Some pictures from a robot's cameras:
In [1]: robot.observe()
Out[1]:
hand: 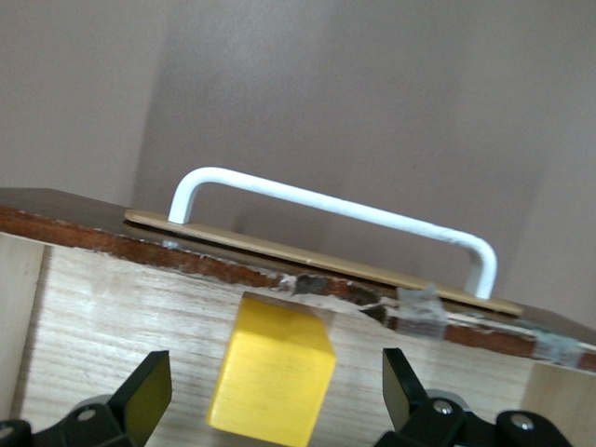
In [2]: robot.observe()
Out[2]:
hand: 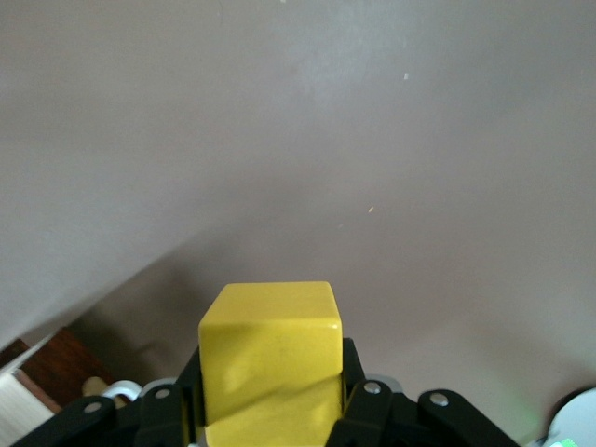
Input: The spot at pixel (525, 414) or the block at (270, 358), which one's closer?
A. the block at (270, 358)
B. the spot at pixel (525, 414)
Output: A
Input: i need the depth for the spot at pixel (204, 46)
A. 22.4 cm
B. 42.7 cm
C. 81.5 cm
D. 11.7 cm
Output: B
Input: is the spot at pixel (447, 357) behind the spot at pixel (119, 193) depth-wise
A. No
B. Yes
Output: B
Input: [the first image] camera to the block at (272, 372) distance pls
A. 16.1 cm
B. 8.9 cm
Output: A
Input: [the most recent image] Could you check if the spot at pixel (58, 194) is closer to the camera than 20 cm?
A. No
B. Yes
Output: A
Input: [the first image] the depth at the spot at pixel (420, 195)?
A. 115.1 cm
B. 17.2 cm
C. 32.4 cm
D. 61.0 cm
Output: C
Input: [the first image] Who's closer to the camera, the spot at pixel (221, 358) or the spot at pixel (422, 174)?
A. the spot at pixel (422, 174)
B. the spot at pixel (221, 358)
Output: B
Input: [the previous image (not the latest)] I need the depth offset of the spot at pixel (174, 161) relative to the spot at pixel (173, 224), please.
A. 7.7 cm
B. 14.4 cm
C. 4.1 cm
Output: B
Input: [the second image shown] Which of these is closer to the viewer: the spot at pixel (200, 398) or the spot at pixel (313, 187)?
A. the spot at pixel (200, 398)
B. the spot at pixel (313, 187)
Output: A
